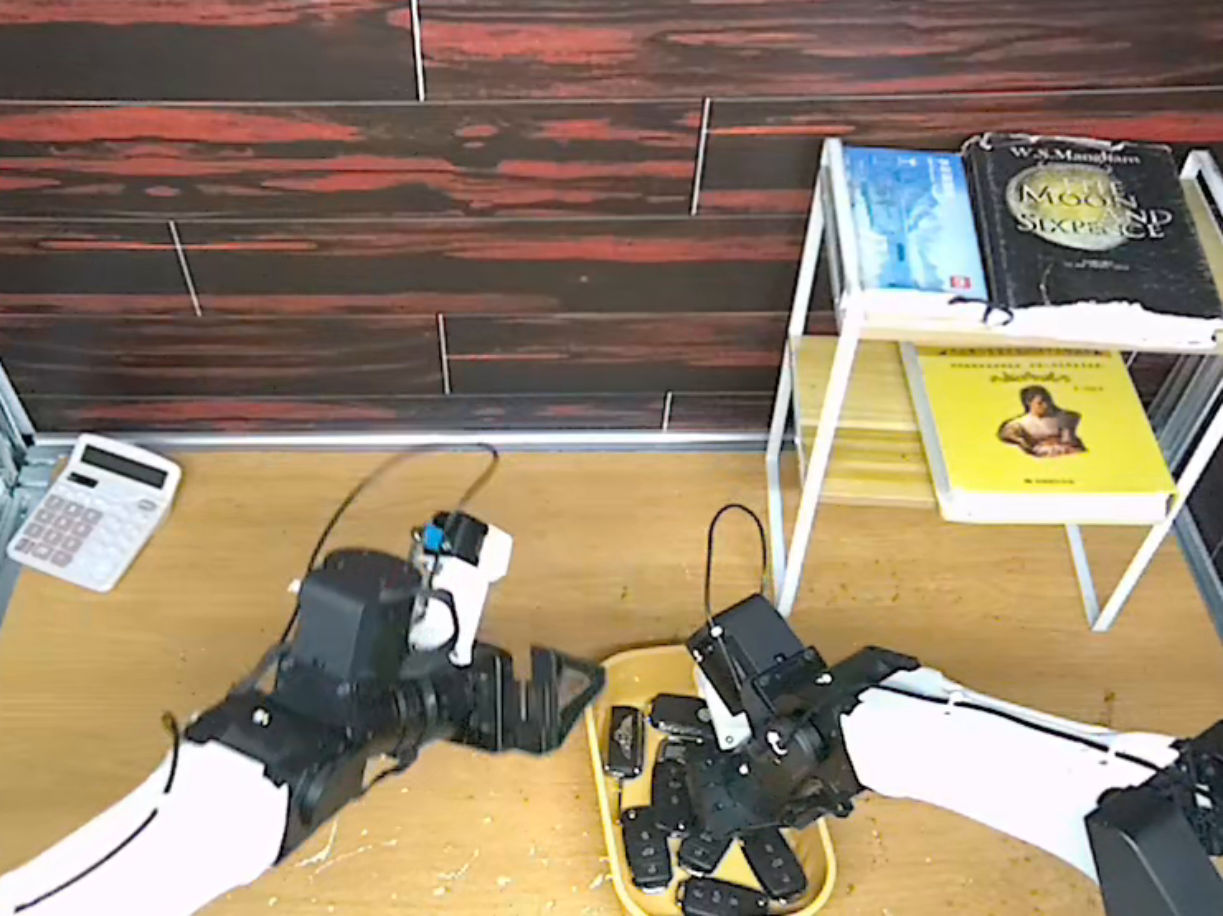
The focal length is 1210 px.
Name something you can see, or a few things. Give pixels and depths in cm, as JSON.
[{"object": "white wire shelf rack", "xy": [1047, 339], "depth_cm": 83.2}, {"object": "black hardcover book", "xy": [1058, 220], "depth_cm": 89.0}, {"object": "yellow paperback book", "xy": [1010, 433], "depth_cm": 97.1}, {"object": "white calculator", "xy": [94, 515], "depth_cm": 115.0}, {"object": "blue white book", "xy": [911, 231], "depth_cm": 89.1}]
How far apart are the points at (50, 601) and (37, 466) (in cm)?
20.3
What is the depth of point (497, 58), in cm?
92.6
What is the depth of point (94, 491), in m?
1.166
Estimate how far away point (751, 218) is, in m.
1.037
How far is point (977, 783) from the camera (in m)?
0.599
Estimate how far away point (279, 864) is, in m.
0.622
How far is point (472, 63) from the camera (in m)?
0.933
